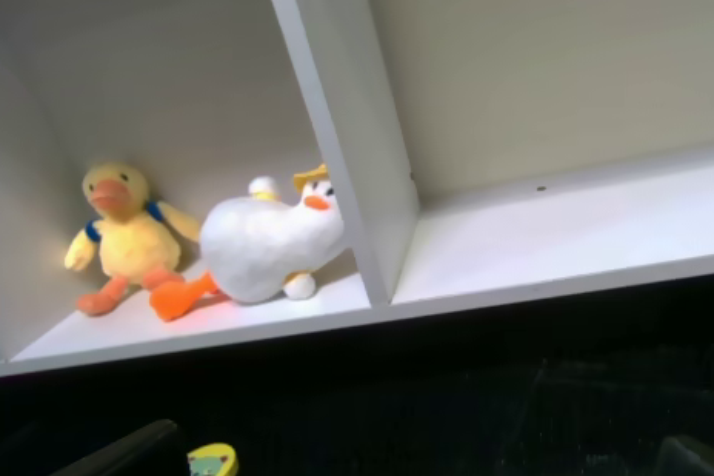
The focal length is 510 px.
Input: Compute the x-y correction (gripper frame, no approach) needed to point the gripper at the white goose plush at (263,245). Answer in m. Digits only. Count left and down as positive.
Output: 0.115, 0.067
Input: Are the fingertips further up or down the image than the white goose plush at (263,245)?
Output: down
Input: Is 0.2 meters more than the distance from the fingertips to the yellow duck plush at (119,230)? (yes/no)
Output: no
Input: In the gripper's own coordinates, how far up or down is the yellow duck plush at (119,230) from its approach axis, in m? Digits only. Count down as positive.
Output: 0.095
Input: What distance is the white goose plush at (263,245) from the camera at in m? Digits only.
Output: 0.341
